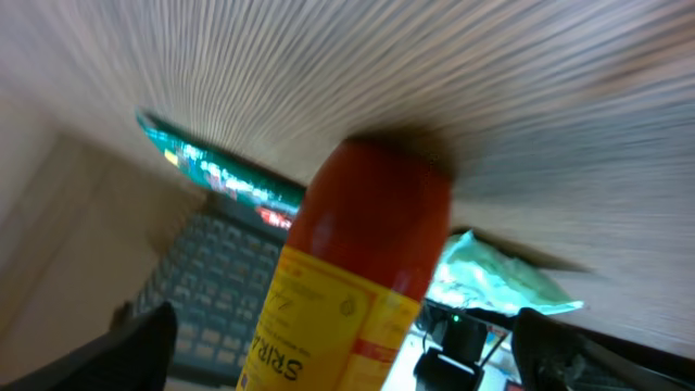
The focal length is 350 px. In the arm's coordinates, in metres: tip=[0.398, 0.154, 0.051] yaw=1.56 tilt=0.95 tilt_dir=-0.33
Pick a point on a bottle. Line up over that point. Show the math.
Bottle: at (370, 227)
Going straight down, the gripper lands at: (424, 128)
Offset right in the image ≈ -0.003 m
Offset up in the image ≈ -0.016 m
Image right, in the arm's axes = (cos(yaw), sin(yaw)) = (cos(1.56), sin(1.56)) = (0.011, 1.000)
Image up, in the arm's axes = (-sin(yaw), cos(yaw)) = (-1.000, 0.011)
Move = offset right × image right + offset up × image up = -0.003 × (0.011, 1.000) + (-0.016) × (-1.000, 0.011) = (0.016, -0.003) m
Goal = tip + move = (0.398, 0.154) + (0.016, -0.003) = (0.414, 0.151) m
Length of the move = √(0.016² + (-0.003)²) = 0.016 m
Already lined up (within 0.02 m)? 0.016 < 0.02, so yes
